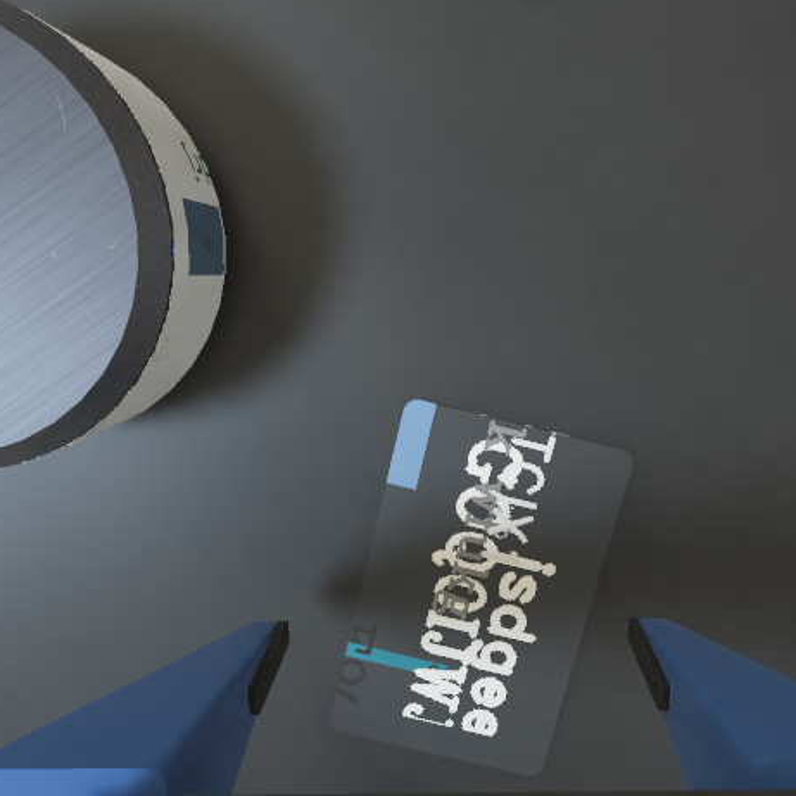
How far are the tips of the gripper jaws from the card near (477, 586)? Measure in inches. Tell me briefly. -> Something like 0.5 inches.
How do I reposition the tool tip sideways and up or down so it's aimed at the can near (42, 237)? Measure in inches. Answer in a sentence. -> Shift 2.8 inches to the left and 3.3 inches up.
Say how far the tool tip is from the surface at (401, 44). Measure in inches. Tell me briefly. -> 5.0 inches, roughly.
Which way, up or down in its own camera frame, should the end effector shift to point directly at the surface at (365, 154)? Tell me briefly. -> Direction: up.
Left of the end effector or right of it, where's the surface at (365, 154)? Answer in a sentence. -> I'd say left.
